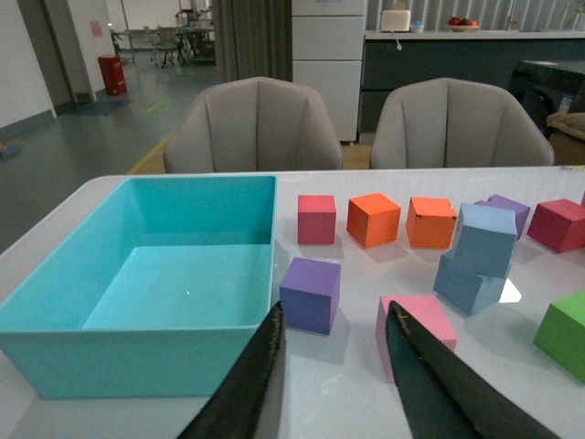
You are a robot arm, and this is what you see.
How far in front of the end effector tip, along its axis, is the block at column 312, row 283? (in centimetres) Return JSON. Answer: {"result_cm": 24.0}
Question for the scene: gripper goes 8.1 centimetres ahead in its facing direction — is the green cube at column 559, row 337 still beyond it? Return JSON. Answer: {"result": true}
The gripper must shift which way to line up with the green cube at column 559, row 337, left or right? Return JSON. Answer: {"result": "right"}
